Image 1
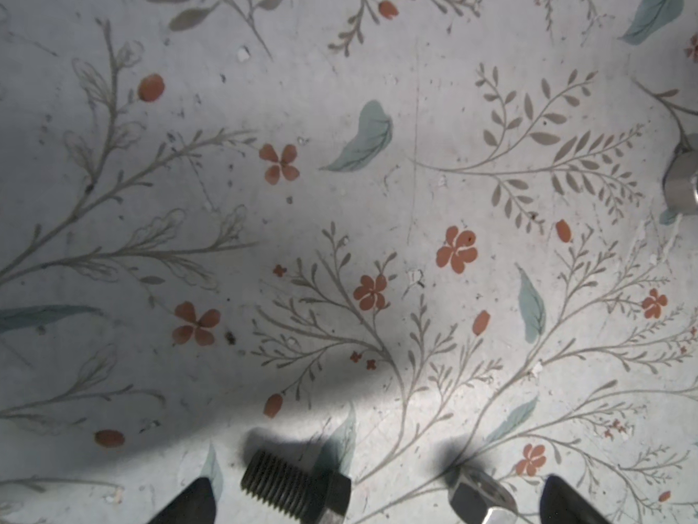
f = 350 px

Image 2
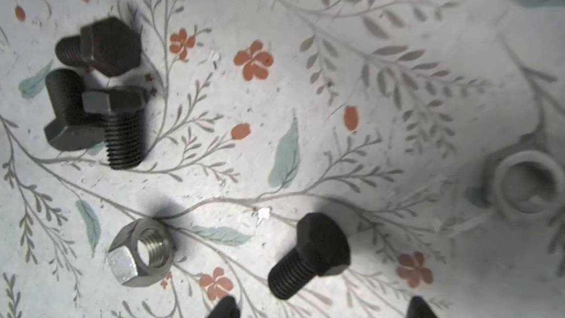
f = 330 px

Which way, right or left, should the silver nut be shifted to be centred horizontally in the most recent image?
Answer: right
